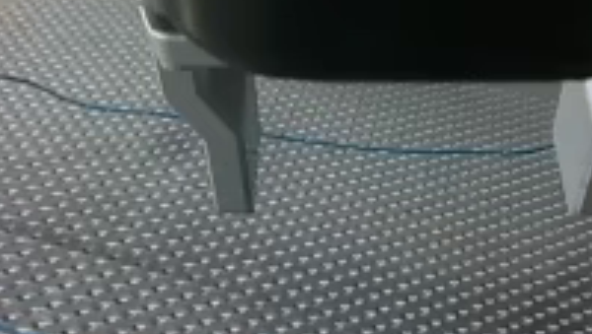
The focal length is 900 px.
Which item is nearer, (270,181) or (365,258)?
(365,258)

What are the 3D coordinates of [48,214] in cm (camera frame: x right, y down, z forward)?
(-18.7, 3.6, 69.4)

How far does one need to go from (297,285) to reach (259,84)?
0.953 ft

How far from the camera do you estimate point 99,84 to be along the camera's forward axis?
2.806 feet

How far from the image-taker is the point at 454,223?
775mm

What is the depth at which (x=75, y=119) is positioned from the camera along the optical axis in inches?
31.51

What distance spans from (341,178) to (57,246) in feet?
0.837

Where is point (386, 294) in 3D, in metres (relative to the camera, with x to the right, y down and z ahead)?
(0.069, 0.097, 0.684)

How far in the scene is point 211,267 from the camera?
0.676 metres

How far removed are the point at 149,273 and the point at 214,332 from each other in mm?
72

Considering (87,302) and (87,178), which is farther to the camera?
(87,178)

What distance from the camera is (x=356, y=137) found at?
85.7 cm

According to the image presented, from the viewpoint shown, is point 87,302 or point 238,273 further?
point 238,273

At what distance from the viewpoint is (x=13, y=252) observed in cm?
65.5

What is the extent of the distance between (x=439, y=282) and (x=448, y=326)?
47 millimetres

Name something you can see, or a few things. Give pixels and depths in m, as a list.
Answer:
- perforated table [374, 326]: 0.654 m

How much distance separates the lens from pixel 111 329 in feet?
2.005

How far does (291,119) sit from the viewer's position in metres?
0.863
